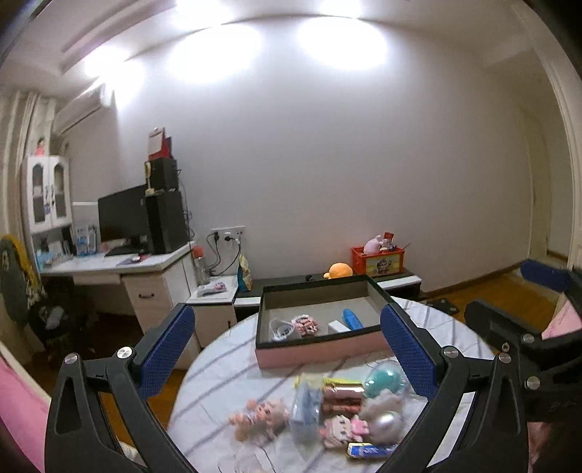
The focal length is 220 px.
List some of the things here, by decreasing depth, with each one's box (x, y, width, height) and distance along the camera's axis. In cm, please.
- red toy box: [351, 247, 53, 30]; 137.0 cm
- black computer monitor: [98, 184, 51, 71]; 131.3 cm
- orange plush toy: [323, 263, 30, 16]; 130.4 cm
- black speaker: [144, 190, 44, 64]; 121.4 cm
- black speaker: [149, 158, 30, 32]; 117.6 cm
- pink cardboard box: [255, 275, 136, 94]; 56.0 cm
- blue bottle: [343, 309, 20, 21]; 44.2 cm
- teal balloon: [364, 364, 41, 34]; 25.6 cm
- pink cartoon doll: [228, 399, 62, 42]; 21.9 cm
- clear plastic bag: [289, 375, 34, 69]; 19.0 cm

